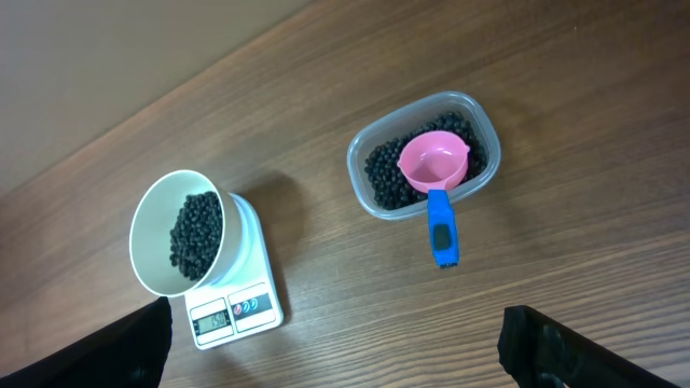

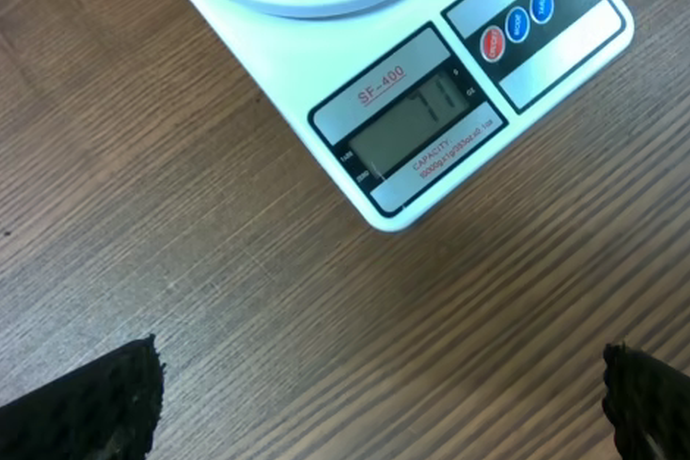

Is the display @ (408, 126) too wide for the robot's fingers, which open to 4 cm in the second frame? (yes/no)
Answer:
No
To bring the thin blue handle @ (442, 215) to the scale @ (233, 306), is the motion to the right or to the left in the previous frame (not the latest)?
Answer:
Left
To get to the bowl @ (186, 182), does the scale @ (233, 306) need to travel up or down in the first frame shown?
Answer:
Up
